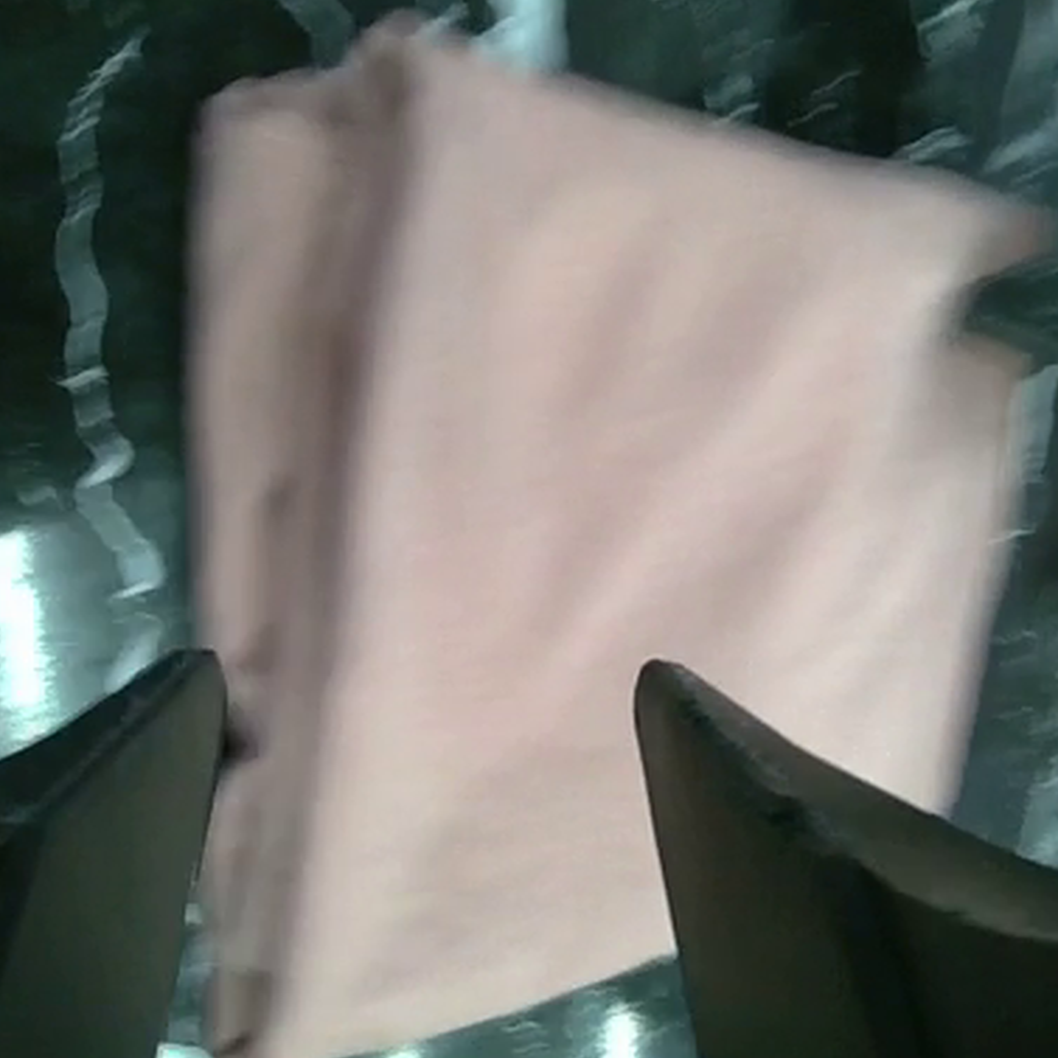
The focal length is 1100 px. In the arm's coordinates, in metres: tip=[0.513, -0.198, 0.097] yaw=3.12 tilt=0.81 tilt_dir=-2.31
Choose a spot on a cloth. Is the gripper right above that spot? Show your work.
Cloth: at (585, 380)
Going straight down, the gripper lands at: (210, 551)
Gap right in the image ≈ 0.071 m
Gap up in the image ≈ 0.031 m
Image right, in the arm's axes = (cos(yaw), sin(yaw)) = (cos(3.12), sin(3.12)) = (-1.000, 0.022)
Image up, in the arm's axes = (-sin(yaw), cos(yaw)) = (-0.022, -1.000)
Move = gap right × image right + gap up × image up = 0.071 × (-1.000, 0.022) + 0.031 × (-0.022, -1.000) = (-0.072, -0.029) m
Target = tip + move = (0.513, -0.198) + (-0.072, -0.029) = (0.441, -0.227) m
Distance to move = √((-0.072)² + (-0.029)²) = 0.078 m
Lined up (within 0.02 m)? 0.078 ≥ 0.02, so no
